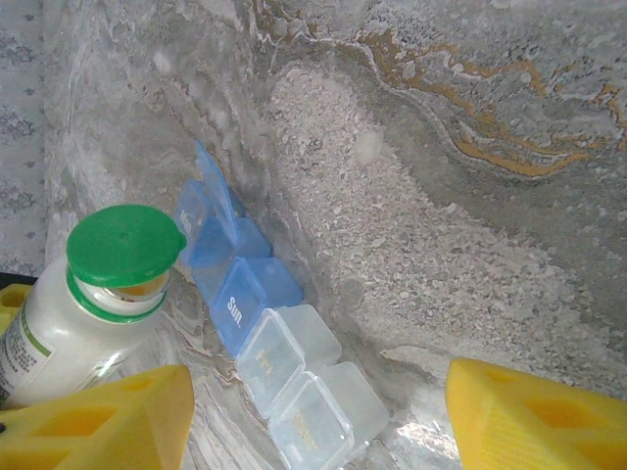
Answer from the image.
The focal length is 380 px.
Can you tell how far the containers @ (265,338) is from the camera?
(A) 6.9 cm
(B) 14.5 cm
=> B
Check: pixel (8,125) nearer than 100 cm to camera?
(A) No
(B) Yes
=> B
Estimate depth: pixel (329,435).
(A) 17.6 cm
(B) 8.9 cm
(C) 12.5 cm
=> C
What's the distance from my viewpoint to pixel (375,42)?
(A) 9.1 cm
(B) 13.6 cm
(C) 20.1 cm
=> B
